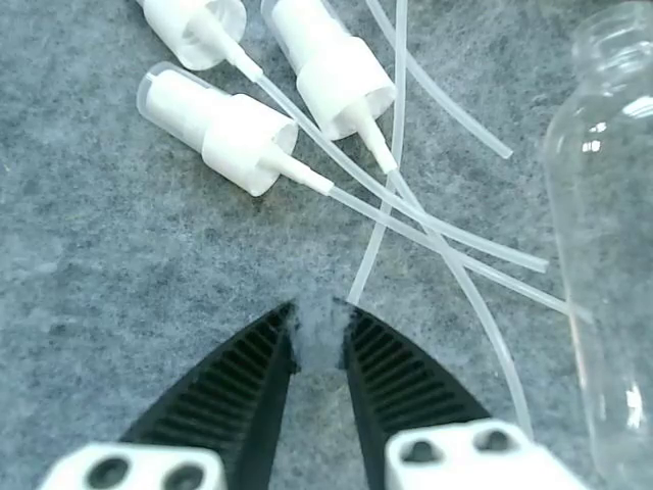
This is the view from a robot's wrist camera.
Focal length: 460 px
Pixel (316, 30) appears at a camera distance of 12.3 cm.
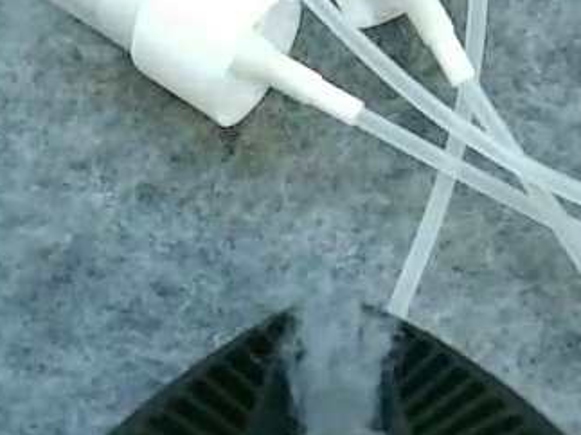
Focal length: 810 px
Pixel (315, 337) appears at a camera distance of 12.4 cm.
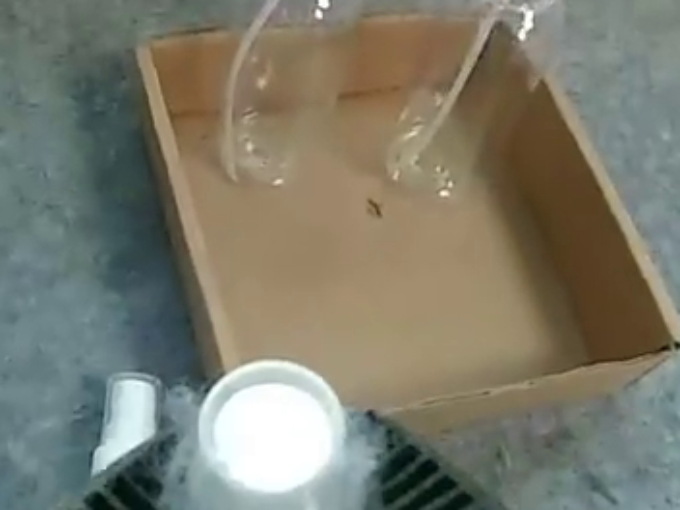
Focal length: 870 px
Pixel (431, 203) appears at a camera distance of 31.5 cm.
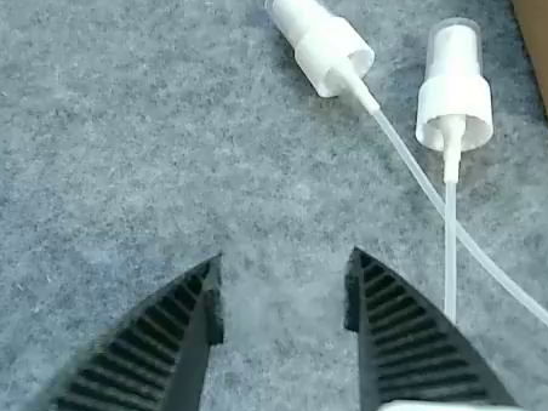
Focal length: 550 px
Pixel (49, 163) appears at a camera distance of 19.1 cm.
